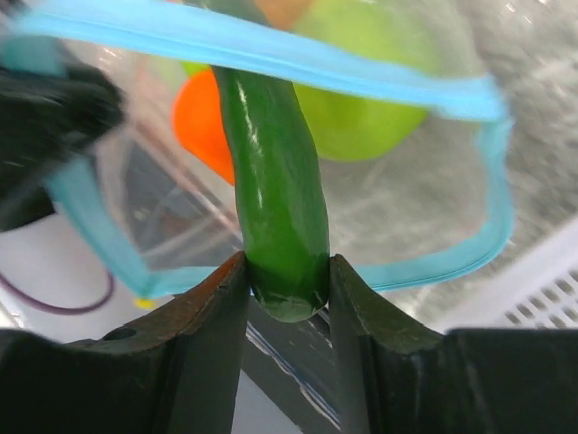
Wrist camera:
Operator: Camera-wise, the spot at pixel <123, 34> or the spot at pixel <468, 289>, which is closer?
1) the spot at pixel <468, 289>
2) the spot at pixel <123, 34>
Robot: 2
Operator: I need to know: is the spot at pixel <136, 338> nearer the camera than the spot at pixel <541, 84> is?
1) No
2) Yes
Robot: 2
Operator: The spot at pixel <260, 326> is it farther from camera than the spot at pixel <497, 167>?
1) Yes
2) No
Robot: 1
